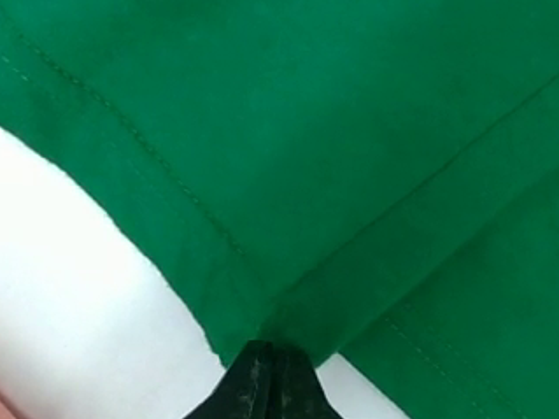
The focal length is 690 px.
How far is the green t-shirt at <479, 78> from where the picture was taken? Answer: 12.8 centimetres.
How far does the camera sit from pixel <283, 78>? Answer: Maybe 13.7 centimetres.
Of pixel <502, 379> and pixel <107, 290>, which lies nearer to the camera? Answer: Closer: pixel <502, 379>
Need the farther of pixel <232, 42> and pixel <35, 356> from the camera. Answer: That's pixel <35, 356>.
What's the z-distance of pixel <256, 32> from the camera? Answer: Somewhere near 13.6 centimetres.
